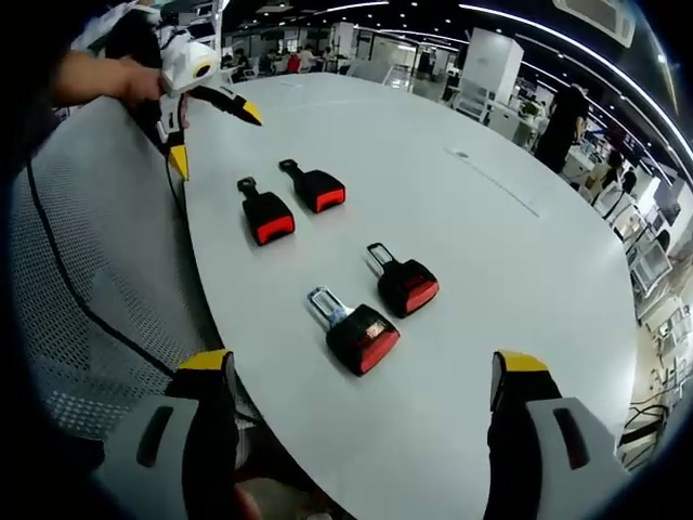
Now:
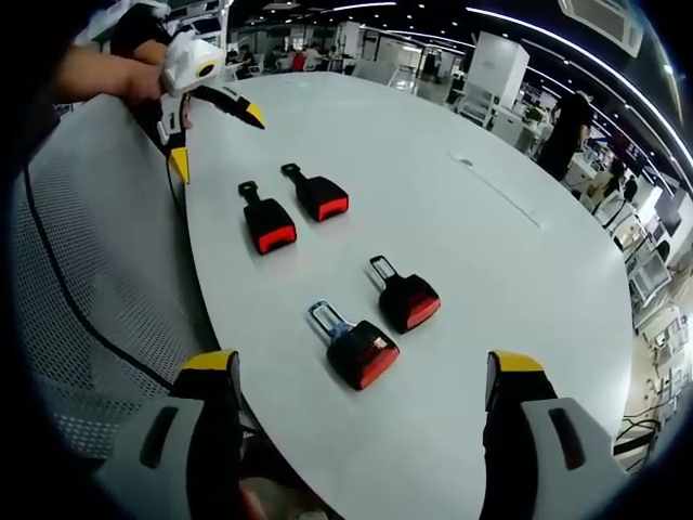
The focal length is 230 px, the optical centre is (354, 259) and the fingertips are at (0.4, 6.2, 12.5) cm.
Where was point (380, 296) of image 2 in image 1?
[378, 281]
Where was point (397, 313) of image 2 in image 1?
[396, 298]
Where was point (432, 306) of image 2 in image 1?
[431, 289]
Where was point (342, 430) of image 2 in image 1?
[343, 418]
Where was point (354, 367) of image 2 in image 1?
[354, 352]
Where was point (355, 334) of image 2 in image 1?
[354, 318]
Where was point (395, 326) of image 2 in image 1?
[395, 311]
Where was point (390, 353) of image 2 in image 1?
[389, 337]
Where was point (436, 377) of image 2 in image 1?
[438, 361]
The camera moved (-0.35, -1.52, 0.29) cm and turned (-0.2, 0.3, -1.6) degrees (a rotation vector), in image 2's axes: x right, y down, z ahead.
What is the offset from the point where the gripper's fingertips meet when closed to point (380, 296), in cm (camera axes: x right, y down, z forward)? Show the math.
In image 1: (378, 281)
Lens distortion: small
Without the rotation = (378, 281) rotated by (0.2, -0.3, 1.6) degrees = (376, 281)
Parallax in y = 281 - 296 = -15 px
Pixels from centre = 281 - 259 = 22 px
Depth = (focal length * move down - pixels from centre * move ahead) / parallax = (230 * (-1.52) - 22 * 0.29) / (-15) = (-349.6 - 6.38) / (-15) = -355.98 / (-15) = 23.7 cm
Right of the camera = (x - centre x) * depth / focal length = (380 - 354) * 23.7 / 230 = 2.7 cm
Down from the camera = (y - centre y) * depth / focal length = (296 - 259) * 23.7 / 230 = 3.8 cm
Offset = (right, down, depth) - fingertips = (2.7, 3.8, 23.7) - (0.4, 6.2, 12.5) = (2.3, -2.4, 11.2) cm
Would the fingertips close on that exact spot? no
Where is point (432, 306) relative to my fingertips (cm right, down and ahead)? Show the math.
In image 1: (431, 289)
Lens distortion: small
Without the rotation = (431, 289) rotated by (0.2, -0.3, 1.6) degrees = (429, 290)
Parallax in y = 290 - 306 = -16 px
Pixels from centre = 290 - 259 = 31 px
Depth = (focal length * move down - pixels from centre * move ahead) / parallax = (230 * (-1.52) - 31 * 0.29) / (-16) = (-349.6 - 8.99) / (-16) = -358.59 / (-16) = 22.4 cm
Right of the camera: about 8.1 cm
Down from the camera: about 4.8 cm
Offset = (right, down, depth) - fingertips = (8.1, 4.8, 22.4) - (0.4, 6.2, 12.5) = (7.7, -1.4, 9.9) cm
Would the fingertips close on that exact spot? no
